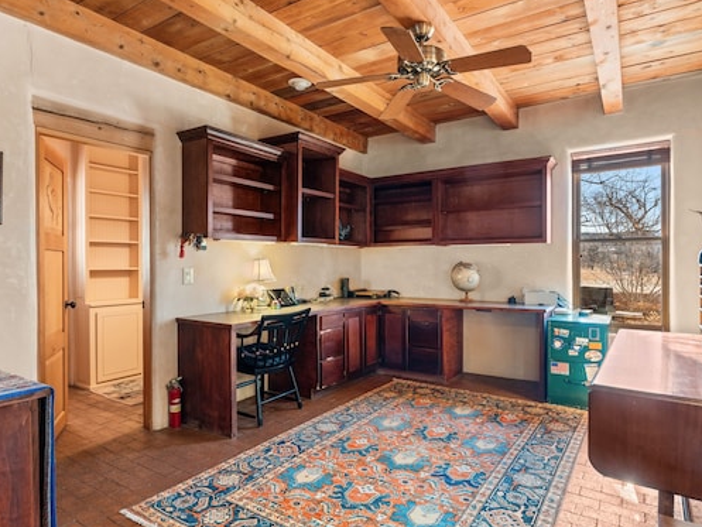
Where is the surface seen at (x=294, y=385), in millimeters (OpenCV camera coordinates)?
(-477, 1036, 3661)

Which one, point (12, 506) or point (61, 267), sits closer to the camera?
point (12, 506)

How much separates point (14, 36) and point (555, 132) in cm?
436

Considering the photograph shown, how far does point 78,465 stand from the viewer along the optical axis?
2.72m

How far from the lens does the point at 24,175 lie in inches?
102

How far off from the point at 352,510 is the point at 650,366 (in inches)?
61.4

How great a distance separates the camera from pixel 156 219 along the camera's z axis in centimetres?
329

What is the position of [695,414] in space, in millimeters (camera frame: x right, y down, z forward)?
(1122, 491, 1345)

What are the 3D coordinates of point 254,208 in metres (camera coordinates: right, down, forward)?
(-0.91, -0.52, 4.08)

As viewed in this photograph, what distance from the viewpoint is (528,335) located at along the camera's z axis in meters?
4.37

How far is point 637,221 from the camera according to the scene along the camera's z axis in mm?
3992

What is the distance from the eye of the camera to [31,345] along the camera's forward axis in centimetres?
262

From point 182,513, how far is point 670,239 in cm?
434

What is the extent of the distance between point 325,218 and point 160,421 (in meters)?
2.37

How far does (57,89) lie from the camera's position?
8.92 ft

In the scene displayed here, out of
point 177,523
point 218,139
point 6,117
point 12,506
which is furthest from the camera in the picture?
point 218,139

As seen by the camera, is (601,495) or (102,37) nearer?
(601,495)

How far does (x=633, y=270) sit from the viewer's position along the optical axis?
402cm

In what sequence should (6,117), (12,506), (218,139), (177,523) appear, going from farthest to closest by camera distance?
1. (218,139)
2. (6,117)
3. (177,523)
4. (12,506)

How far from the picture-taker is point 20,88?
256 centimetres

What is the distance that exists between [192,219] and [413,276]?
8.85 ft

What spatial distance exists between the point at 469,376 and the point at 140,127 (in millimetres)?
3885

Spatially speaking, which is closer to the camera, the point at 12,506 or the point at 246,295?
the point at 12,506
